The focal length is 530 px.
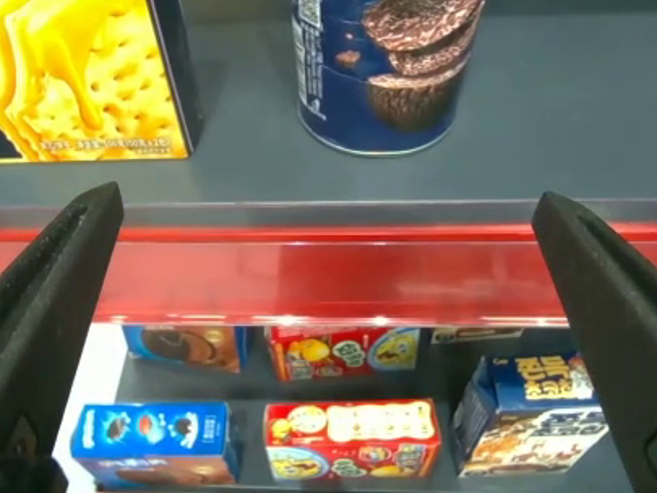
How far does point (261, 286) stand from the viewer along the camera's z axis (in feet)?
0.66

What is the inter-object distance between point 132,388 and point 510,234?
47.1 centimetres

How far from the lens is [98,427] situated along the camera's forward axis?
44.7 cm

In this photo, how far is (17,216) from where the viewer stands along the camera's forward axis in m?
0.19

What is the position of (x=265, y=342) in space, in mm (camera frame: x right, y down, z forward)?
(-70, 105, 578)

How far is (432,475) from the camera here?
0.50 metres

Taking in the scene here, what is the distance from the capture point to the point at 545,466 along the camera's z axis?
0.49 meters

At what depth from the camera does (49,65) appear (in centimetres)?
17.1

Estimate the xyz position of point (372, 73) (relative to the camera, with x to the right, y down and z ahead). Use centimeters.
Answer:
(1.4, -5.8, 18.0)

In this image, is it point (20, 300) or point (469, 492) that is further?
point (469, 492)

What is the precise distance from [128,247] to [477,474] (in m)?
0.42

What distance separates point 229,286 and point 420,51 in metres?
0.11

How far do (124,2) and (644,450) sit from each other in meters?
0.17

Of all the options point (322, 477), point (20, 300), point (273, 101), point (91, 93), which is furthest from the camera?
point (322, 477)

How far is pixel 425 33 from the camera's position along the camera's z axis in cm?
16.9

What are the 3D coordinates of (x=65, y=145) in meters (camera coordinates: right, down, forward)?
(-0.102, -0.039, 0.196)

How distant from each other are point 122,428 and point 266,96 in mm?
347

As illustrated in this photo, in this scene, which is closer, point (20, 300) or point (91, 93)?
point (20, 300)

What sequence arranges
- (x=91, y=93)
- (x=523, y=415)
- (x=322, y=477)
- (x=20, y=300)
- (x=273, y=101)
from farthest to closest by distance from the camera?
(x=322, y=477), (x=523, y=415), (x=273, y=101), (x=91, y=93), (x=20, y=300)

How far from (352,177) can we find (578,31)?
0.485 feet

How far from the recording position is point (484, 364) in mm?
426

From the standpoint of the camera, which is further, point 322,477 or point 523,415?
point 322,477

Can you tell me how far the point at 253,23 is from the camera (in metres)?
0.26
